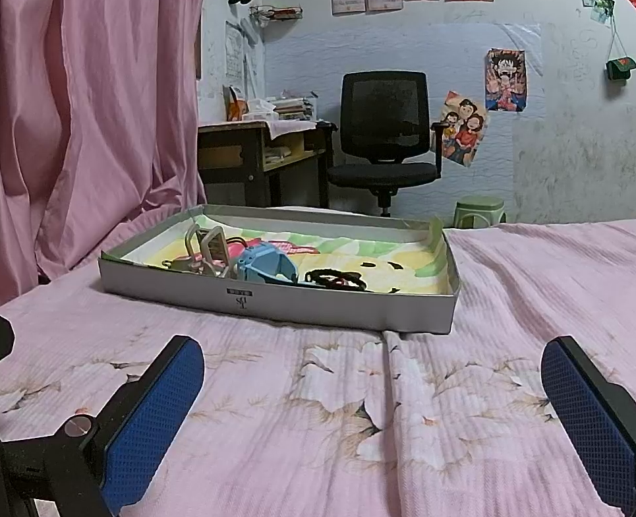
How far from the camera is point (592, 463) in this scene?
0.067 meters

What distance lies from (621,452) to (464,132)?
2273 millimetres

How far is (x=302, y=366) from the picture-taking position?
0.274 meters

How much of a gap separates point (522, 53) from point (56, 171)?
7.432ft

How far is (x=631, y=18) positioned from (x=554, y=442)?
2.739m

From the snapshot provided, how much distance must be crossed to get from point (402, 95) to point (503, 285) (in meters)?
1.761

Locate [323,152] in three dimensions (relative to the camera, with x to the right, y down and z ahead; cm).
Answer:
(2.1, -51.7, 193.1)

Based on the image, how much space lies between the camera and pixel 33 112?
1.752 feet

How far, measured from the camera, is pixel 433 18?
1.903 metres

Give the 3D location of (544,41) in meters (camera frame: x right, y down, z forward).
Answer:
(1.262, -1.228, 1.795)

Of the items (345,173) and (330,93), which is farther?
(330,93)

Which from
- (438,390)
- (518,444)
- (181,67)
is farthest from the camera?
(181,67)

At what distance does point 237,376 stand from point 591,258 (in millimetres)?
455

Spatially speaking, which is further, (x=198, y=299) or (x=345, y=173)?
(x=345, y=173)

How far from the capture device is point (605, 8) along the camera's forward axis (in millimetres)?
1613

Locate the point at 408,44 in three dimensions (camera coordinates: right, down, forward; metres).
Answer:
(0.479, -1.184, 1.984)

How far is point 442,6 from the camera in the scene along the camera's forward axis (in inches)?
73.57

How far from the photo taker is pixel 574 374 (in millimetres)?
82

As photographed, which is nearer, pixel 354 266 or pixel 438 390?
pixel 438 390

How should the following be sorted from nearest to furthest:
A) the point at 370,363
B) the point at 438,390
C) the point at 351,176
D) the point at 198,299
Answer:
1. the point at 438,390
2. the point at 370,363
3. the point at 198,299
4. the point at 351,176

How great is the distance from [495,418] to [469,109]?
2.167 m

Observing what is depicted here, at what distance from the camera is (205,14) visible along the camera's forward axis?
1.464 m

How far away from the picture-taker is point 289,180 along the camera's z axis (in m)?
2.343
